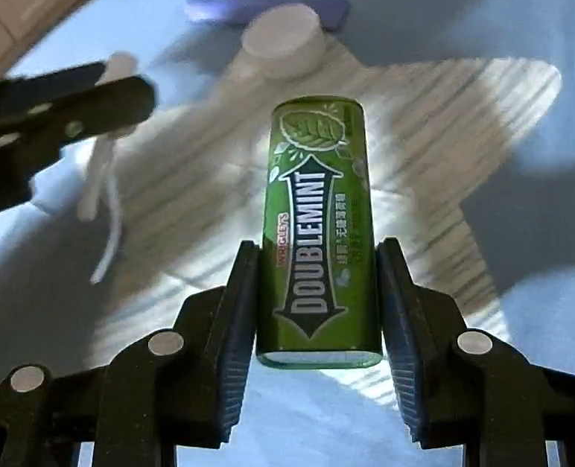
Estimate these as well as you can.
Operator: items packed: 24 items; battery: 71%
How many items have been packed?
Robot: 24 items have been packed.
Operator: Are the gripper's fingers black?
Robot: Yes, they are black.
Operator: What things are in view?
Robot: Green container, black gripper fingers, white round object, white cord-like item, purple-blue object
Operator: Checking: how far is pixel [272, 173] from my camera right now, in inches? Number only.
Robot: 5.0
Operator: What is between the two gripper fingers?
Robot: A green Doublemint container is between the two gripper fingers.
